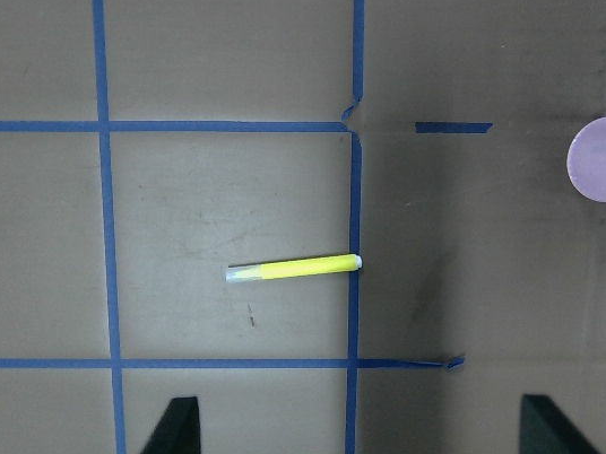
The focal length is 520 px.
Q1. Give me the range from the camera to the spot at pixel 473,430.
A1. 54.9 centimeters

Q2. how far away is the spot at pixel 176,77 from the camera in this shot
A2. 49.0 centimeters

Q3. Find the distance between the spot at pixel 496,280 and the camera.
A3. 51.9 centimeters

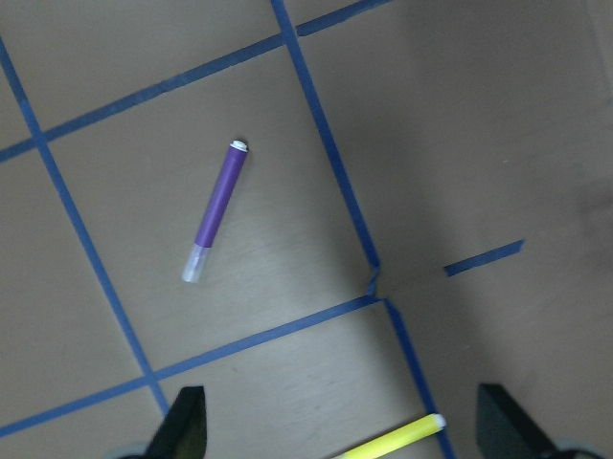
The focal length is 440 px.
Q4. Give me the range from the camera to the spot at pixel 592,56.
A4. 36.7 centimeters

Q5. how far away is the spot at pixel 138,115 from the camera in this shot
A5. 38.9 centimeters

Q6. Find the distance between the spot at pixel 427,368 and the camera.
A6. 41.2 centimeters

